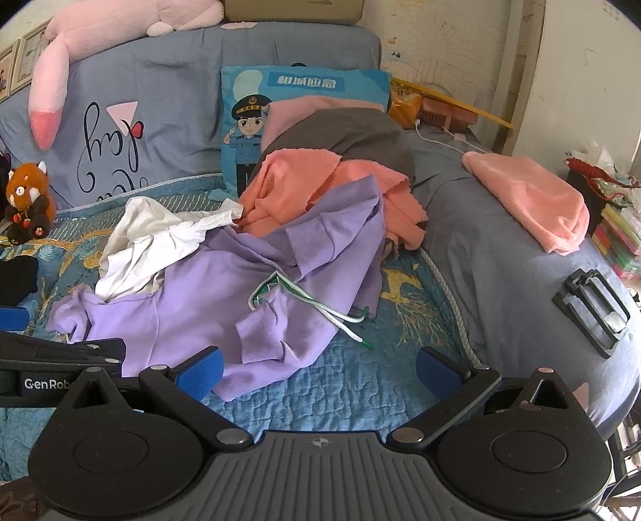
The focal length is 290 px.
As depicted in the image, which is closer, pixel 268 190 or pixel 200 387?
pixel 200 387

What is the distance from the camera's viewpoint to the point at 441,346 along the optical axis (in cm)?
43.4

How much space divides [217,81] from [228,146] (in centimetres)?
20.0

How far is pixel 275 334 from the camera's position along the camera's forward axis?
1.193 feet

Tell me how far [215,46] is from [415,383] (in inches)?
33.69

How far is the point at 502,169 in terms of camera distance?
0.481 meters

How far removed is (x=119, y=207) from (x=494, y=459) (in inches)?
34.56

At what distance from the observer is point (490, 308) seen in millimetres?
383

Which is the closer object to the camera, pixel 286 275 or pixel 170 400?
pixel 170 400

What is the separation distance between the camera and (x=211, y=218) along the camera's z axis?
1.568 feet

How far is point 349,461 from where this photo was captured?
0.050 m

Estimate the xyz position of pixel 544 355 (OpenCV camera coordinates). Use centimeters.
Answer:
(28.2, 9.7, 29.1)

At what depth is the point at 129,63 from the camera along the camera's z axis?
1.698 feet

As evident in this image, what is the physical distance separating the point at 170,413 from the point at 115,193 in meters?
0.886

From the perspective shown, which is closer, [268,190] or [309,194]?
[309,194]

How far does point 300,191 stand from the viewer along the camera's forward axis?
1.671 ft

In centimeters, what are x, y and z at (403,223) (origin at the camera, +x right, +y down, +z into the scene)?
(15.2, -10.1, 53.1)

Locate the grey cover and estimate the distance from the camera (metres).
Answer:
(500, 261), 0.379 metres
